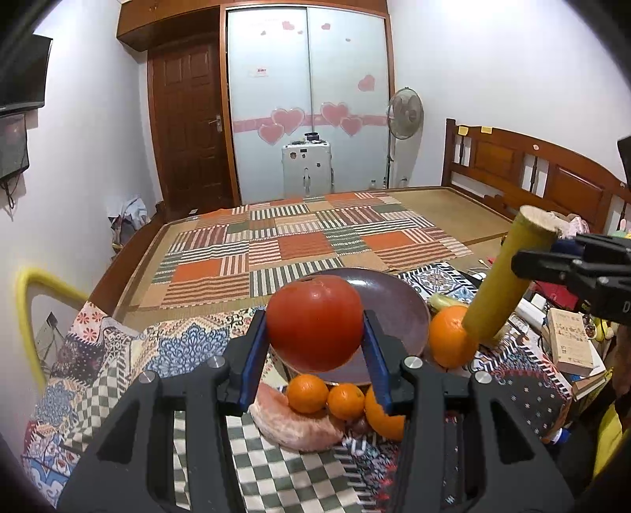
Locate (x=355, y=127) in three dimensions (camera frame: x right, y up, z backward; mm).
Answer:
(360, 1156, -1974)

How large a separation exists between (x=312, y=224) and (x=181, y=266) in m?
0.560

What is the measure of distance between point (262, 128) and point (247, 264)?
59.79 inches

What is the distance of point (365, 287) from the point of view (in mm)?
334

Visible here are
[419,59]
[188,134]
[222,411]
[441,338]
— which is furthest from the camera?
[188,134]

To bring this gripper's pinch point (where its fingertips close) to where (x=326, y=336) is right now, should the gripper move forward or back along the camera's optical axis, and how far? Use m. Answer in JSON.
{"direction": "back", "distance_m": 0.038}

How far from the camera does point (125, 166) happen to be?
1.576 metres

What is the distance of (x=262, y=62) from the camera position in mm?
1510

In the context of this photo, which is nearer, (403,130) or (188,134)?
(403,130)

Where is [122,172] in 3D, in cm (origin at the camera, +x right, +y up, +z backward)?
(-169.7, 72.0, -152.9)

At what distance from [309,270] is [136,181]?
2185mm

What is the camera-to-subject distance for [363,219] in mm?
1039

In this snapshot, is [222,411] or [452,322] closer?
[222,411]

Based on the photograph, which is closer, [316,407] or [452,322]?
[316,407]

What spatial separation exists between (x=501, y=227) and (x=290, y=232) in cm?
105.1

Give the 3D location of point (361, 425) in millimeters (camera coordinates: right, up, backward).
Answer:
(38, -145, -165)

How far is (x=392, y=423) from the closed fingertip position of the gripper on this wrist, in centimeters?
10.7

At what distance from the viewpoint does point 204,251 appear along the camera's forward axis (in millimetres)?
867

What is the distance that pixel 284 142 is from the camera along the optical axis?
1.911 metres

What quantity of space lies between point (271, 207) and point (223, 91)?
3.938ft

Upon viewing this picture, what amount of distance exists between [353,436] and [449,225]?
3.413 ft

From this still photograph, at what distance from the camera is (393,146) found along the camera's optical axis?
71.09 inches

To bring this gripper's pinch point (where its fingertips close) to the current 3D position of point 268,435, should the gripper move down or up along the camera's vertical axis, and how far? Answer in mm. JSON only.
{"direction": "down", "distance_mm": 120}

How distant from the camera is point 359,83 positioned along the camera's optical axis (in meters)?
1.771

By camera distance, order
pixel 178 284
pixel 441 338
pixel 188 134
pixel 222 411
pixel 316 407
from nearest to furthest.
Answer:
pixel 222 411 → pixel 316 407 → pixel 441 338 → pixel 178 284 → pixel 188 134

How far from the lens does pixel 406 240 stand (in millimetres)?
871

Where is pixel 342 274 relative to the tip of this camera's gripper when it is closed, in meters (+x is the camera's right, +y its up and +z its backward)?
(0.038, 0.005, -0.224)
